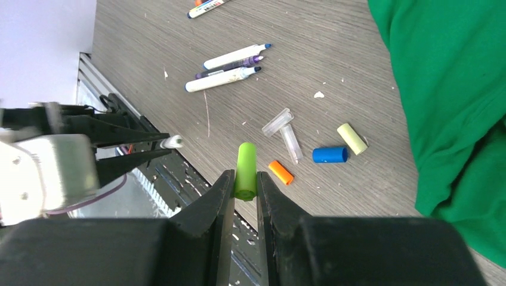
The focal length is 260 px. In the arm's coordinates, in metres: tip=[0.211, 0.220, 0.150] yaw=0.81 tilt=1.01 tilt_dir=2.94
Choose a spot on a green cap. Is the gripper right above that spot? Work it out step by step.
Green cap: pixel (245, 170)
Where the gripper would land: (331, 157)
Gap right in the picture ~ 0.005 m (measured parallel to the ground, though from here the point appears left of the landing spot)
Gap up in the picture ~ 0.006 m (measured parallel to the ground, though from here the point appears below the landing spot)
Picture right, in the arm's axes = (cos(yaw), sin(yaw)) = (cos(0.81), sin(0.81)) = (0.689, 0.724)
Picture up, in the arm's axes = (-sin(yaw), cos(yaw)) = (-0.724, 0.689)
Move = gap right * picture right + gap up * picture up = 0.005 * (0.689, 0.724) + 0.006 * (-0.724, 0.689) = (-0.001, 0.008) m
Target = tip + move = (0.211, 0.220) + (-0.001, 0.008) = (0.210, 0.228) m
Distance to move = sqrt((-0.001)**2 + 0.008**2) = 0.008 m
Lined up (within 0.02 m)? 0.008 < 0.02, so yes
